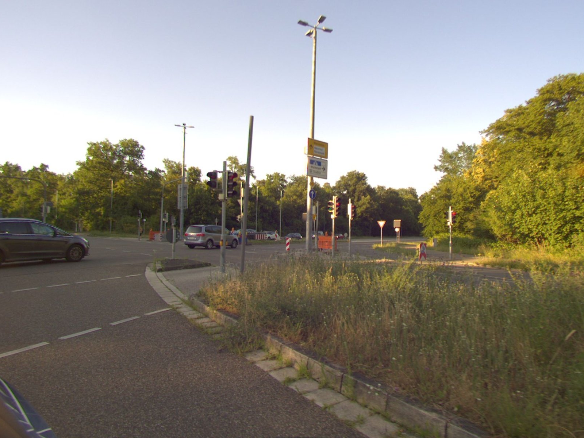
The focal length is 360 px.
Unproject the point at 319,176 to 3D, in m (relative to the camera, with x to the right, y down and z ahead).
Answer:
(1.68, -2.53, 22.43)

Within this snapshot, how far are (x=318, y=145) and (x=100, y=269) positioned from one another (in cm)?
1429

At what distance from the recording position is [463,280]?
6.57 metres

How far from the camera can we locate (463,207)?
43.9m

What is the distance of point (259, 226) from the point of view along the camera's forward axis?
75.2 meters

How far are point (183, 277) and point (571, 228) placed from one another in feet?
76.8

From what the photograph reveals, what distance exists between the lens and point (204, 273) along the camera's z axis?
11279 mm

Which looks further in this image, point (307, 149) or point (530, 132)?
point (530, 132)

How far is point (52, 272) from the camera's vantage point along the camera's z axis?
11393 millimetres

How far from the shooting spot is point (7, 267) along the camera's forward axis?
41.2 feet

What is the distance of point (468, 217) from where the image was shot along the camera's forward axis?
42.3m

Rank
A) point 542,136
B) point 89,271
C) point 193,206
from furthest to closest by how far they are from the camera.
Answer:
point 193,206, point 542,136, point 89,271

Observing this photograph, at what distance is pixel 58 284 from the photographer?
29.8 ft

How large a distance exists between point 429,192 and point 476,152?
18152 millimetres

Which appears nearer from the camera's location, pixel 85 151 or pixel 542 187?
pixel 542 187

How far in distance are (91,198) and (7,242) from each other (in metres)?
66.9

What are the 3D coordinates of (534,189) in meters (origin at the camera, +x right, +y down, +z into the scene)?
(15.42, -1.80, 22.66)

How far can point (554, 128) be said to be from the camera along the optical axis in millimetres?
33424

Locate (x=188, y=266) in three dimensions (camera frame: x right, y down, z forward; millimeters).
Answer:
(-3614, 1609, 12836)

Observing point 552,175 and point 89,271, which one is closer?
point 89,271

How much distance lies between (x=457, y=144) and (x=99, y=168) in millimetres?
67962

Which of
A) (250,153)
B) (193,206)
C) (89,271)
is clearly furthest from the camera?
(193,206)

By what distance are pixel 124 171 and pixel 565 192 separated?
255 ft
